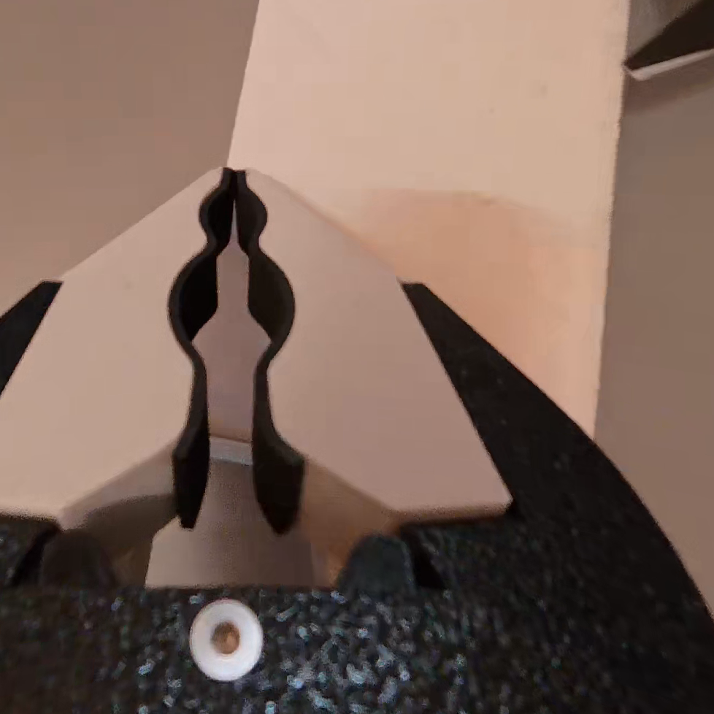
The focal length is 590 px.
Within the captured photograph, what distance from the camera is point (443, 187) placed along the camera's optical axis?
0.519 feet

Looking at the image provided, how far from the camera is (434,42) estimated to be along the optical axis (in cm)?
15.7

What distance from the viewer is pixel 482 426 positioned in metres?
0.08

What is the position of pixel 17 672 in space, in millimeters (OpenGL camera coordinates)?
(-28, -25, -49)

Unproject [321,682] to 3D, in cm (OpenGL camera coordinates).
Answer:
(-0.4, -2.5, -5.4)

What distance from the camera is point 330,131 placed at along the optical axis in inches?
5.95

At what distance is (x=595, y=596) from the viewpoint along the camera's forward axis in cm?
6.9

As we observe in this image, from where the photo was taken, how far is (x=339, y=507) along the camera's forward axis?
0.240 ft

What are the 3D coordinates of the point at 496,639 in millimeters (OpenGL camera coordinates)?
(11, -22, -60)

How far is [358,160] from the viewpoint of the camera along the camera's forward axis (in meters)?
0.15

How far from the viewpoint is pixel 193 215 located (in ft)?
0.35

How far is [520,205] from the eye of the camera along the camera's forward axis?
16.3 centimetres
